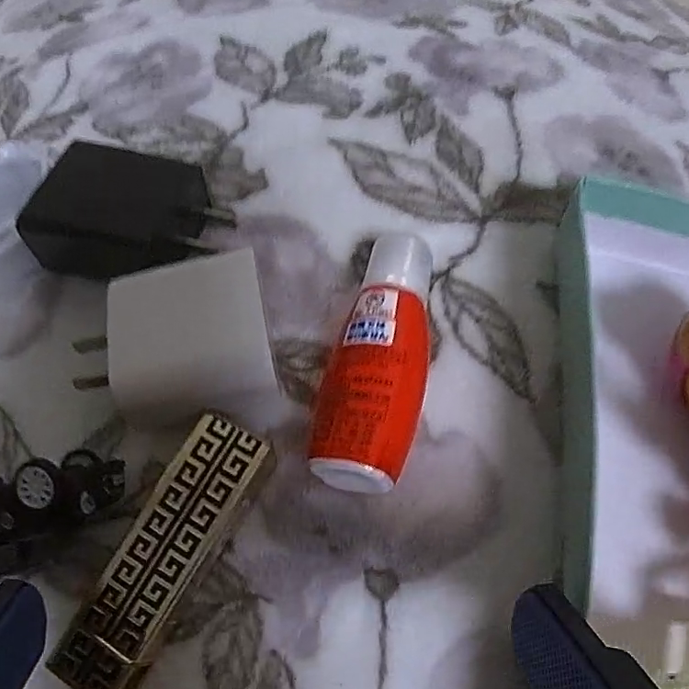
Can you measure the orange bottle at column 367, row 408 to the black charger at column 113, row 213? [cm] Reply in plain English.
=> Estimated: 9.6 centimeters.
Quick one: is the orange bottle at column 367, row 408 under 4 centimeters wide? Write 1 for yes and 0 for no.
=> 1
Tell me: the orange bottle at column 367, row 408 or the black charger at column 113, row 213, which is nearer the camera? Reply in plain English.
=> It's the orange bottle.
Estimate how far from the lens the white charger at column 184, row 342 is. [cm] Reply in plain English.
=> Roughly 13.9 centimeters from the viewpoint.
